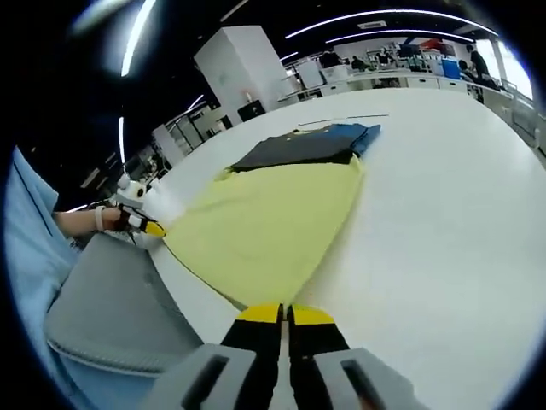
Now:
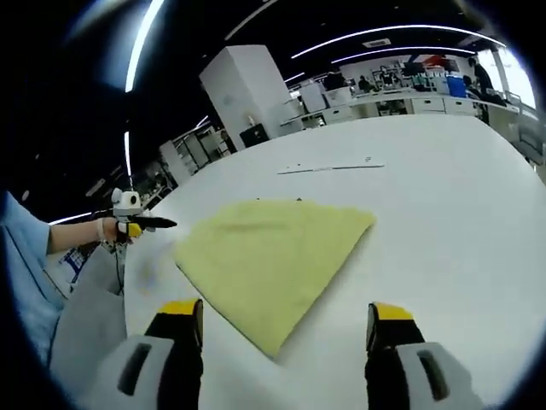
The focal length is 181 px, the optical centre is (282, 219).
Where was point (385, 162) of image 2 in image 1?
[386, 114]
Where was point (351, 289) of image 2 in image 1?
[383, 167]
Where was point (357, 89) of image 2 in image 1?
[351, 68]
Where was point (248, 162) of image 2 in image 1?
[258, 126]
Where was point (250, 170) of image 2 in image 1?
[264, 130]
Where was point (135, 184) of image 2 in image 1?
[129, 171]
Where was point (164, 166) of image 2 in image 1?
[157, 150]
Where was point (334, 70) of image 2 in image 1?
[330, 49]
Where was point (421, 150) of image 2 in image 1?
[414, 108]
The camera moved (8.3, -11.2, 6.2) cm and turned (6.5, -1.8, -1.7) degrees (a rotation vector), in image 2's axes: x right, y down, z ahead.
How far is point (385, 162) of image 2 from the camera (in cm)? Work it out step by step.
Same point in image 1: (386, 114)
Lens distortion: too large to triangulate
Estimated depth ≈ 32.1 cm
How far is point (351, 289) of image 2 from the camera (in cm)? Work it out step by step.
Same point in image 1: (383, 167)
Lens distortion: too large to triangulate
Estimated depth ≈ 15.7 cm
